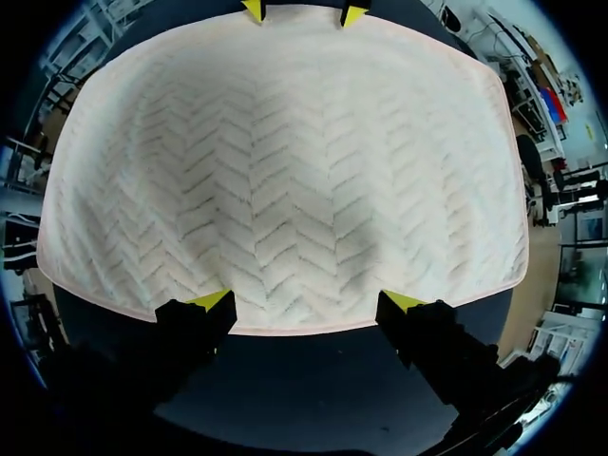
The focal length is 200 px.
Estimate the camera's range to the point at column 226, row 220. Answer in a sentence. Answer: Relative to the camera, the point at column 226, row 220 sits at a depth of 4.9 in.
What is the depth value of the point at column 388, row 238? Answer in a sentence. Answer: The photo places the point at column 388, row 238 at a depth of 5.3 in.
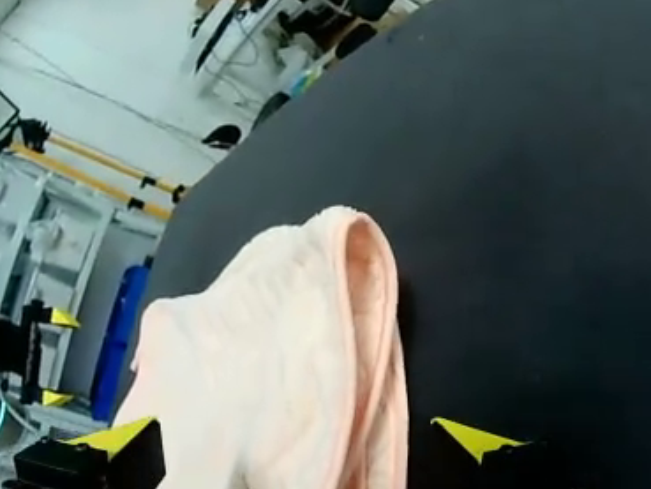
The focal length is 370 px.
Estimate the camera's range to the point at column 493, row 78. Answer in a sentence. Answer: Relative to the camera, the point at column 493, row 78 sits at a depth of 7.0 in.
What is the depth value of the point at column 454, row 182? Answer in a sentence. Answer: The photo places the point at column 454, row 182 at a depth of 6.8 in.
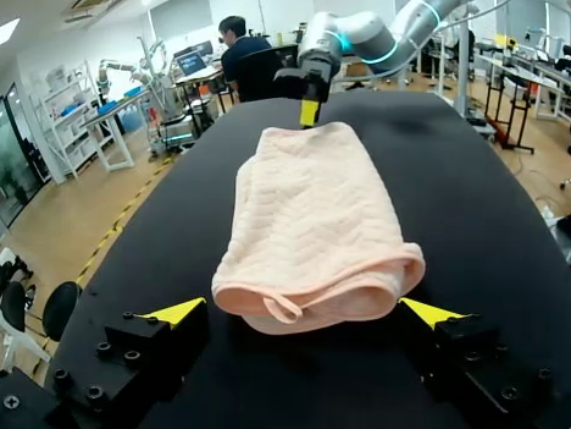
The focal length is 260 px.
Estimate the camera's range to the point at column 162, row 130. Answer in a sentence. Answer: Relative to the camera, the point at column 162, row 130 sits at a depth of 93.0 in.
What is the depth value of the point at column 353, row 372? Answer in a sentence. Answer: The photo places the point at column 353, row 372 at a depth of 7.1 in.
